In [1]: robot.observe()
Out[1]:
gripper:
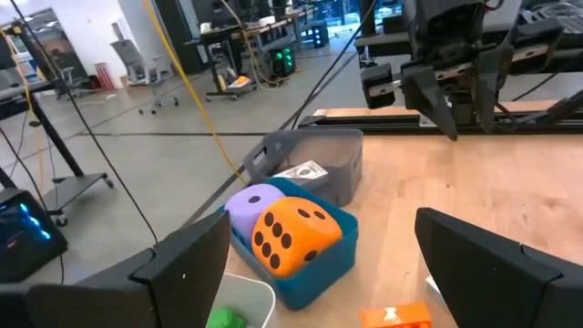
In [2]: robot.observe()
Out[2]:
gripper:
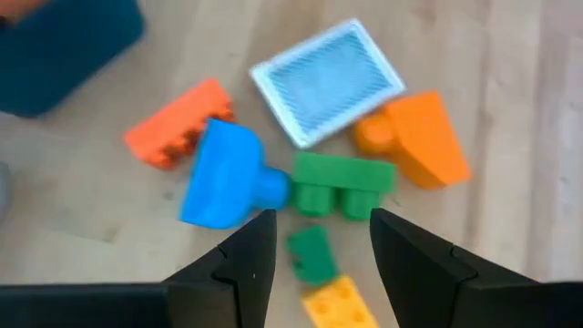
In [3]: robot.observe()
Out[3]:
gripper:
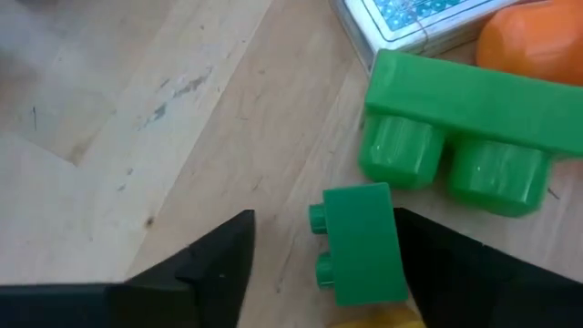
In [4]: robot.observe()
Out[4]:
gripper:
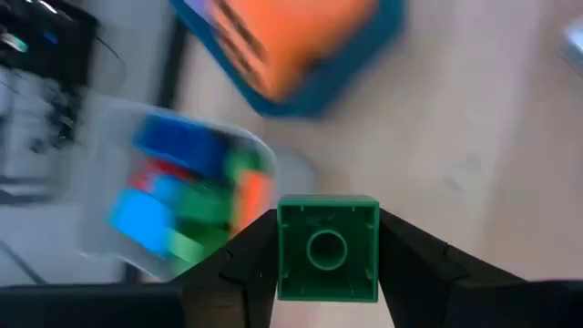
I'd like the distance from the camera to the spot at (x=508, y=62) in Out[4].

0.6ft.

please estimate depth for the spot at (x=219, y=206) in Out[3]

Maybe 0.4ft.

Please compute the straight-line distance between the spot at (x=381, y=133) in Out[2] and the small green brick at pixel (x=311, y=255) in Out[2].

Estimated: 0.3ft.

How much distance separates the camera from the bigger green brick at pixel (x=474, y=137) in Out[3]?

Looks like 0.3ft.

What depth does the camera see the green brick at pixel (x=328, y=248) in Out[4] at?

Estimated at 0.3ft.

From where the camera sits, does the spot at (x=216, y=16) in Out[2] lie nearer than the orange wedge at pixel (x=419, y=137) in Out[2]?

No.

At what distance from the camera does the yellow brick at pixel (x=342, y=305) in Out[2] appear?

Approximately 0.6ft.

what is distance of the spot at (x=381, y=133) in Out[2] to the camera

The depth is 0.6ft.

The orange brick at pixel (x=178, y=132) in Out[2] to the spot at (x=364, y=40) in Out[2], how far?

Around 0.5ft.

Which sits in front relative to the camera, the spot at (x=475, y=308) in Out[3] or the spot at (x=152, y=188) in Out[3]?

the spot at (x=475, y=308) in Out[3]

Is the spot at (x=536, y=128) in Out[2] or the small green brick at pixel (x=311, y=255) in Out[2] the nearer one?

Going with the small green brick at pixel (x=311, y=255) in Out[2].

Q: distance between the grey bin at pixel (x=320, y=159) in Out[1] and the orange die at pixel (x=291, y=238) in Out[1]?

It comes to 1.1ft.

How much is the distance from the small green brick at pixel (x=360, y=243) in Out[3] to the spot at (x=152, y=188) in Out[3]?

Best guess: 0.3ft.

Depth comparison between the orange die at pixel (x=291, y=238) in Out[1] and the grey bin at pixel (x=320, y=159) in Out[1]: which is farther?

The grey bin, I'd say.

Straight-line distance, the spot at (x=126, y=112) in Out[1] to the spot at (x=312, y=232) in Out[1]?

Somewhere around 18.5ft.

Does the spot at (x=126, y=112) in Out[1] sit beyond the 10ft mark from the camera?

Yes.

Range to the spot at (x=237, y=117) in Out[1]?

11.9ft or so.

